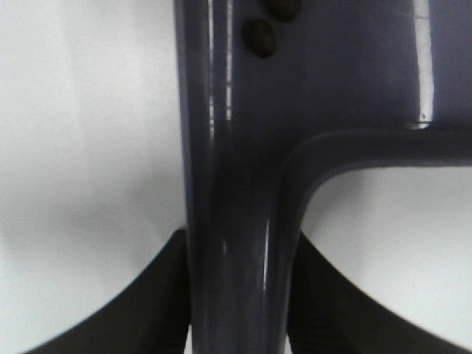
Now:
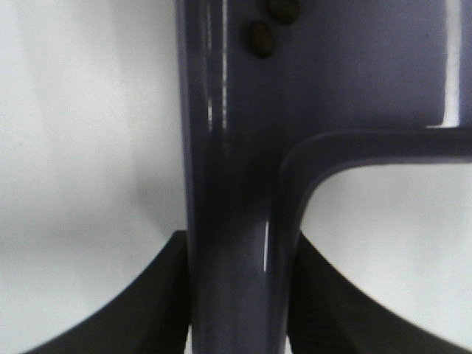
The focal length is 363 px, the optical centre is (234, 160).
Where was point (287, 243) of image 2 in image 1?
on the gripper
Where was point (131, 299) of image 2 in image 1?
on the gripper
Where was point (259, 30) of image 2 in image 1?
moved
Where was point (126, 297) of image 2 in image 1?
on the gripper
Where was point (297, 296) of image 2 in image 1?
on the gripper
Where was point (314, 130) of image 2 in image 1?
moved
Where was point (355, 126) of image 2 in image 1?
moved
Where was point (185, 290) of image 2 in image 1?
on the gripper
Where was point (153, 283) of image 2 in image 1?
on the gripper
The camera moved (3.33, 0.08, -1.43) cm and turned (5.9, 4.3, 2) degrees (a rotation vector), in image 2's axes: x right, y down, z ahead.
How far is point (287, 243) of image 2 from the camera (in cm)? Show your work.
In image 1: it moves with the camera, so can't triangulate
Depth by eye ≈ 10.6 cm
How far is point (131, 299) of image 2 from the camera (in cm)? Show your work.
In image 1: it moves with the camera, so can't triangulate
Depth by eye ≈ 7.8 cm
